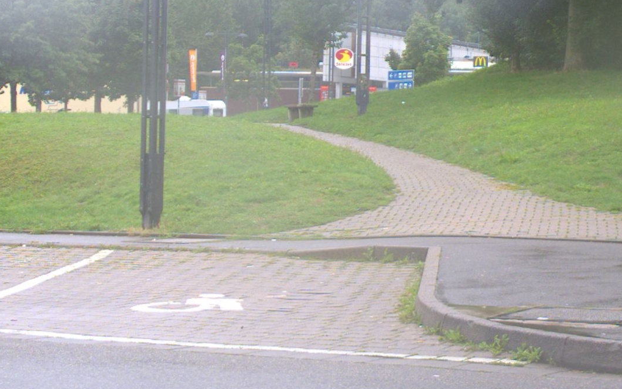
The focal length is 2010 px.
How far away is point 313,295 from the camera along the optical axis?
16.6 meters

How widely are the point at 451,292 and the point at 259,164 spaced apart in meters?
12.1

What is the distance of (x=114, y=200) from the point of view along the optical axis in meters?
26.1

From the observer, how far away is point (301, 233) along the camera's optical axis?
73.2 ft

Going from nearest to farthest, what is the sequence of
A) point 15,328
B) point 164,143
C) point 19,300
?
1. point 15,328
2. point 19,300
3. point 164,143

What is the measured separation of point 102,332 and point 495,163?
17.3m

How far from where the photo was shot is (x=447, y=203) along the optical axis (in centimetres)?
2460

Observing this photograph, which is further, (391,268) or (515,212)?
(515,212)

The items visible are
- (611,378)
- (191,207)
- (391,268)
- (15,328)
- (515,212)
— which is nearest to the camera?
(611,378)

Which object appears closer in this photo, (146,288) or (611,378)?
(611,378)

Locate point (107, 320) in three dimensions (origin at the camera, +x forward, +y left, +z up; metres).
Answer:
(14.93, 1.51, -0.92)

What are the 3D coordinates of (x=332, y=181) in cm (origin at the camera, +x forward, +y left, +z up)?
(2595, -28, 17)

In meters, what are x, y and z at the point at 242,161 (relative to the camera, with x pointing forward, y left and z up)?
(27.17, 0.93, 0.43)

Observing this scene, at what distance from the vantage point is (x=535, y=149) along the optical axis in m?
31.4

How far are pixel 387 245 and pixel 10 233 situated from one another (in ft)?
19.5

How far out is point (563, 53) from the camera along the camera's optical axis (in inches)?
1976

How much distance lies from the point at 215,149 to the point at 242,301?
11890 millimetres

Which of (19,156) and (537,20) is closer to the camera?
(19,156)

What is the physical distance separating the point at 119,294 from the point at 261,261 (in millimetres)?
2819

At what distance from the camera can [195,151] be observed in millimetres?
28069

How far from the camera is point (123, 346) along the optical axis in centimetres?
1361

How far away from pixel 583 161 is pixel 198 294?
12906 mm

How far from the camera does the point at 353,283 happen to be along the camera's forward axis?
17.4 meters
